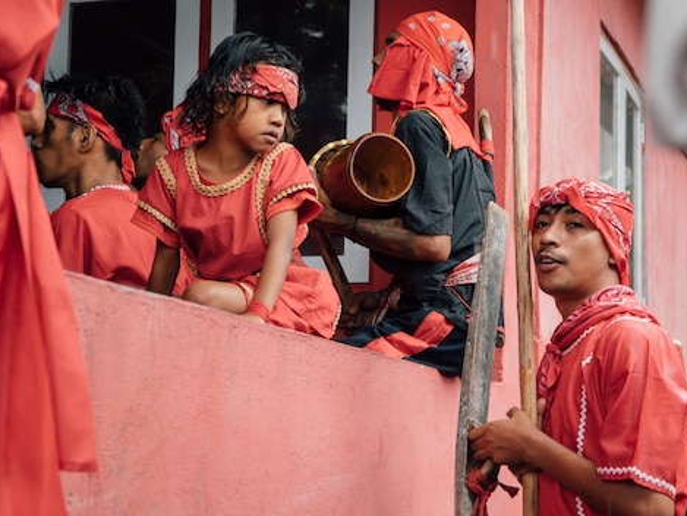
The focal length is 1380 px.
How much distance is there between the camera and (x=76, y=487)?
2869mm

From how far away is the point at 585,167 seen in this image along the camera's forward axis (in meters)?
7.90

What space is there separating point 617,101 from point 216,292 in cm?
560

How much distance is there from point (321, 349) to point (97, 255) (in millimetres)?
1096

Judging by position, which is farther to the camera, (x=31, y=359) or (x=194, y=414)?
(x=194, y=414)

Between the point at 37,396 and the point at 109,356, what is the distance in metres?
0.68

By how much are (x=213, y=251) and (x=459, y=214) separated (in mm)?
1336

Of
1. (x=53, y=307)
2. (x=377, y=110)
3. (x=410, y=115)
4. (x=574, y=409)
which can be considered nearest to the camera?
(x=53, y=307)

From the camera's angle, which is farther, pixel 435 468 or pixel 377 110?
pixel 377 110

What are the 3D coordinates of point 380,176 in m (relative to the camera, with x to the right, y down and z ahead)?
(0.14, -0.31, 5.21)

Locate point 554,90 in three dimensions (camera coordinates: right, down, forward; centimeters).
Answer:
(110, -87, 716)

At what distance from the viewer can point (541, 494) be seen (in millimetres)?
3816

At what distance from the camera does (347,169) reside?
5.04 metres

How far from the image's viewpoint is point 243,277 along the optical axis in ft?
14.2

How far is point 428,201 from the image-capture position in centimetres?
513

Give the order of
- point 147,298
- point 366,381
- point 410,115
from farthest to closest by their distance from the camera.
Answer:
1. point 410,115
2. point 366,381
3. point 147,298

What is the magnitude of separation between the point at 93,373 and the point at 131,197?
2273 mm

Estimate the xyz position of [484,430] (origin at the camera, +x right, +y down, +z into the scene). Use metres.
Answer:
(0.40, 0.49, 3.90)

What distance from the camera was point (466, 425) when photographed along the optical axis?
4.00 meters

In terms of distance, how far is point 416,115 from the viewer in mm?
5289

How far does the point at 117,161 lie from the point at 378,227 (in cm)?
106

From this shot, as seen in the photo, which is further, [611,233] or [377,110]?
[377,110]

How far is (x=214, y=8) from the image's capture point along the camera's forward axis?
6699mm
